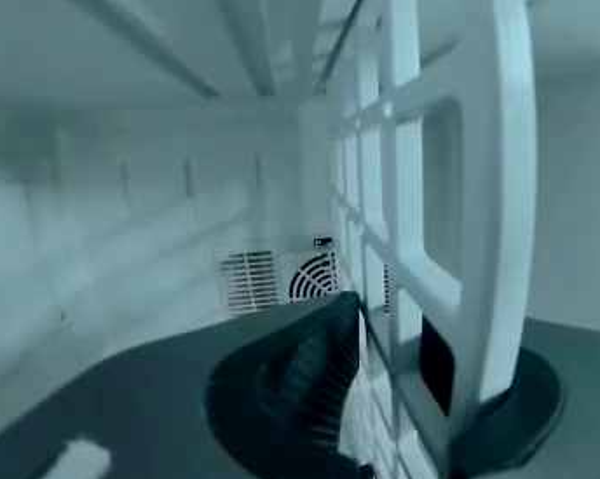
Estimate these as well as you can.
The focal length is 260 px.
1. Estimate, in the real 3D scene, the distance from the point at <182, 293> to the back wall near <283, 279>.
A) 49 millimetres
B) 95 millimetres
B)
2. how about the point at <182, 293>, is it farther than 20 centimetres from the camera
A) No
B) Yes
B)
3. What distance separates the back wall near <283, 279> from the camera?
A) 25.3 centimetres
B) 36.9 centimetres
A)
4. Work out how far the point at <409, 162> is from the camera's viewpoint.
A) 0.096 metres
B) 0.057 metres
B)
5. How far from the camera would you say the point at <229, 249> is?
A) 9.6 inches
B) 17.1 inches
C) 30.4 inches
A)
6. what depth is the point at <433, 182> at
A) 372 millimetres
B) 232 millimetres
B)
